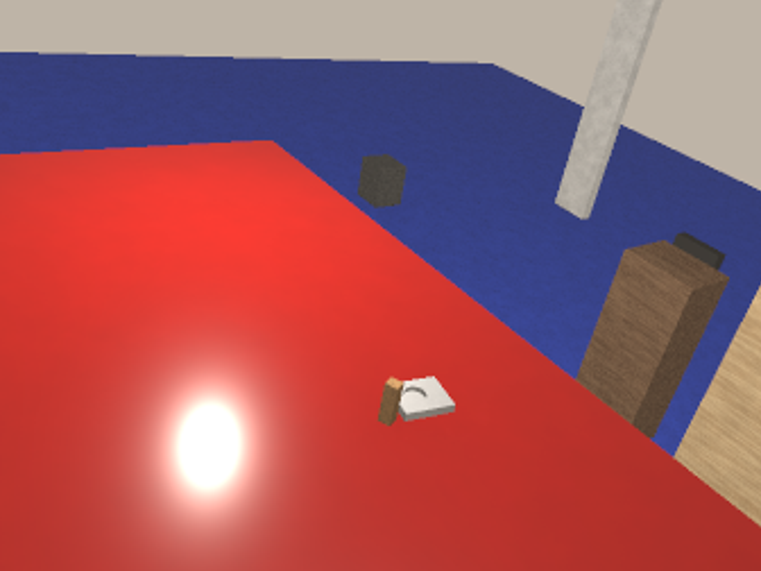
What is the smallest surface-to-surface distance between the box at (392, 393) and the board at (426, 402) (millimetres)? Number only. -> 8
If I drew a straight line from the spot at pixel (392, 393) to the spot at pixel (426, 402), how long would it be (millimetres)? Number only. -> 64
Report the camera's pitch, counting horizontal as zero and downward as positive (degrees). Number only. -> 30
